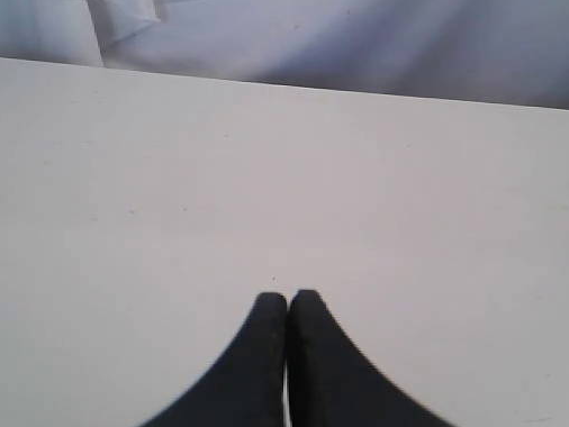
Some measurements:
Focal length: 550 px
> Range to point column 232, row 89?
A) 143.4 centimetres
B) 30.7 centimetres
C) 14.2 centimetres
D) 66.4 centimetres
D
> In terms of depth, which comes first from the camera: point column 129, row 293 or point column 29, row 147?
A) point column 29, row 147
B) point column 129, row 293
B
> Camera-to-point column 123, row 357 range?
A) 33.1 centimetres
B) 61.7 centimetres
A
> Which is closer: point column 43, row 344, point column 540, row 172?
A) point column 43, row 344
B) point column 540, row 172
A
> Next, the distance between point column 129, row 293 and point column 123, row 357.
A) 54.3 centimetres
B) 5.4 centimetres
C) 11.6 centimetres
D) 25.1 centimetres
B
